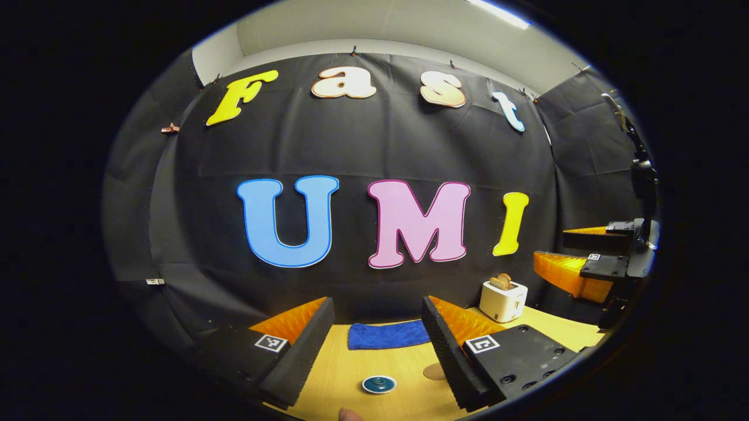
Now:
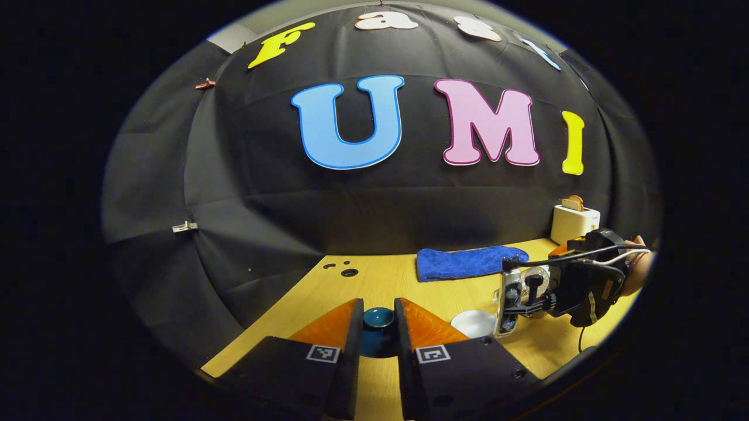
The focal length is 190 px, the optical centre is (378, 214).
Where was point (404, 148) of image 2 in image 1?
[335, 251]
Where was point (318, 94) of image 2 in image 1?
[260, 189]
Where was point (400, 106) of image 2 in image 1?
[332, 213]
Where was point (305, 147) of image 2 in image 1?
[250, 242]
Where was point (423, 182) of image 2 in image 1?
[349, 278]
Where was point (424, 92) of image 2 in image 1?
[358, 195]
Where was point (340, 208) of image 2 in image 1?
[281, 291]
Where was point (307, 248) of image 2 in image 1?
[256, 311]
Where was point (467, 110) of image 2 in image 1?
[395, 216]
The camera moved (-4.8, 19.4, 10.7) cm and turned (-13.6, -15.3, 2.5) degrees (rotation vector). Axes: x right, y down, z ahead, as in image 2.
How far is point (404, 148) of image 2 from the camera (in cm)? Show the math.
Match in image 1: (335, 251)
Lens distortion: too large to triangulate
Estimated depth: about 47.1 cm
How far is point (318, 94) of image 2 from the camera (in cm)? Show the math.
Match in image 1: (260, 189)
Lens distortion: too large to triangulate
Estimated depth: about 41.3 cm
